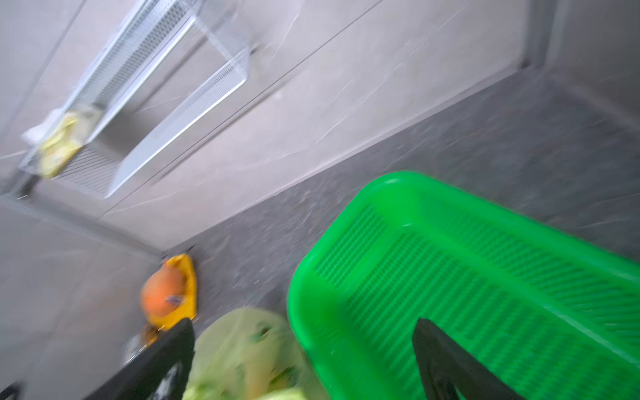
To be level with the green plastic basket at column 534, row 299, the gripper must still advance 4.8 inches.
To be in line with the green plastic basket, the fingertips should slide 10.1 inches to the right.
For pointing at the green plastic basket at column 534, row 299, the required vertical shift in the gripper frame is down.
